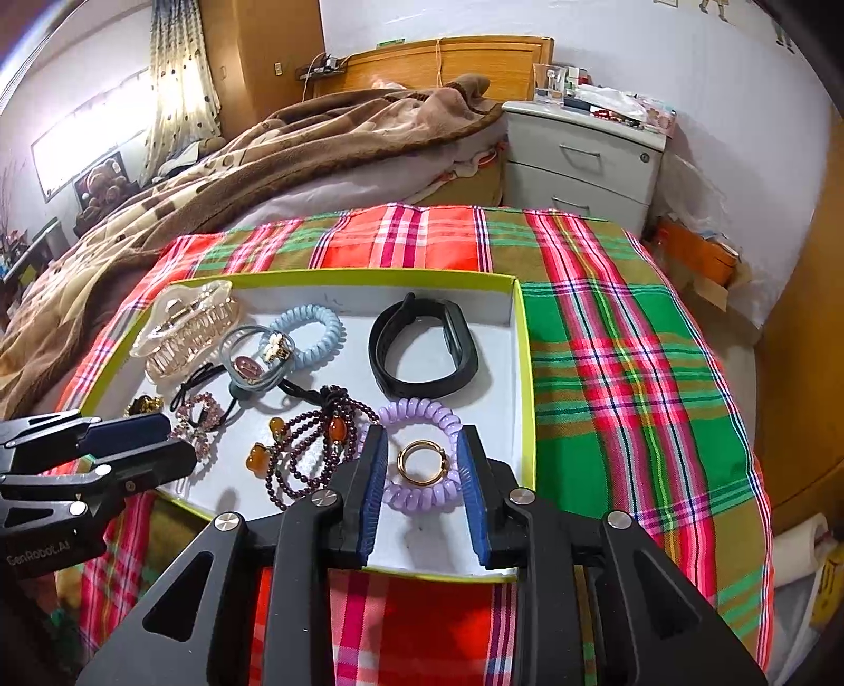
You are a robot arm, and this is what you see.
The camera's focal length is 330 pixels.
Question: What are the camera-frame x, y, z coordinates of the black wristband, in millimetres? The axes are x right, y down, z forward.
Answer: [-10, -23, 182]

